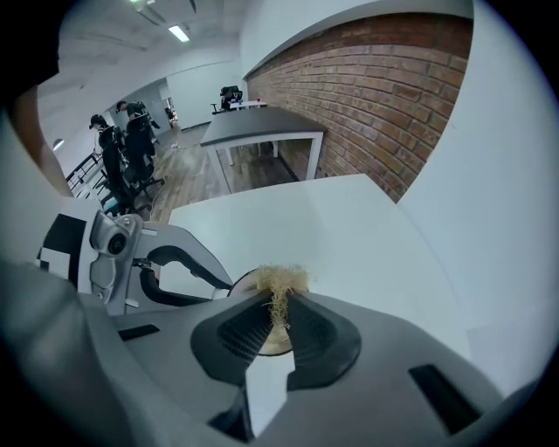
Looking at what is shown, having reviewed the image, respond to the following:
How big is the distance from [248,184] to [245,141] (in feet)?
2.448

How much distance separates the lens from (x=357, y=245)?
0.238 metres

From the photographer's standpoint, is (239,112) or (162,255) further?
(239,112)

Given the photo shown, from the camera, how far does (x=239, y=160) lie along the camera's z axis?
1687 mm

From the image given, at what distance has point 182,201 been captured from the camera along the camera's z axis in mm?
1224

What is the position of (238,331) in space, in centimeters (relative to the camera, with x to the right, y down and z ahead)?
(-2.5, 6.2, 6.1)

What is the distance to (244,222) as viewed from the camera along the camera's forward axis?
0.865ft

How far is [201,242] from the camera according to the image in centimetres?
23.3

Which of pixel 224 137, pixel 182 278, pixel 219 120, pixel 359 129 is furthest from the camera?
pixel 219 120

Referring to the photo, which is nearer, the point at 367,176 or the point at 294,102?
the point at 367,176

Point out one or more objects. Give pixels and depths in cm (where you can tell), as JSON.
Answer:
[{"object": "dark table", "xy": [263, 123], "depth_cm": 74.5}, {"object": "brick wall", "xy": [384, 97]}]

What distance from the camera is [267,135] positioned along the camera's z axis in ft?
2.172

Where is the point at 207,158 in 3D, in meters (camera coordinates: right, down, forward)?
(-1.155, -1.020, 1.741)

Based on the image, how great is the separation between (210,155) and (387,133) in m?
0.887

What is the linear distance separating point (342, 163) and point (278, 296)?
828 millimetres

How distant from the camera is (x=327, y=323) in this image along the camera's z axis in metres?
0.057

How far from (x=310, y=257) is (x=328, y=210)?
0.124m

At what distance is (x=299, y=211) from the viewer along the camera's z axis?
284 mm
